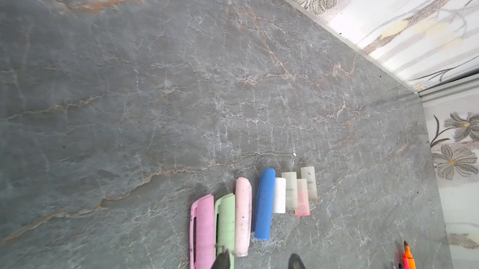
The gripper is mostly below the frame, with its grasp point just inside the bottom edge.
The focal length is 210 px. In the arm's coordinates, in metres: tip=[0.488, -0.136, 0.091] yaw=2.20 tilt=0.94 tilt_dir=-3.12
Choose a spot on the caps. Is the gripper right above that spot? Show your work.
Caps: at (264, 205)
Where the gripper would land: (196, 242)
Error right in the image ~ 0.058 m
Error up in the image ~ 0.023 m
Image right, in the arm's axes = (cos(yaw), sin(yaw)) = (cos(2.20), sin(2.20)) = (-0.589, 0.808)
Image up, in the arm's axes = (-sin(yaw), cos(yaw)) = (-0.808, -0.589)
Move = error right * image right + error up * image up = 0.058 * (-0.589, 0.808) + 0.023 * (-0.808, -0.589) = (-0.053, 0.033) m
Goal = tip + move = (0.488, -0.136) + (-0.053, 0.033) = (0.435, -0.103) m
Length of the move = sqrt((-0.053)**2 + 0.033**2) = 0.062 m
Lined up (within 0.02 m)? 0.062 >= 0.02, so no
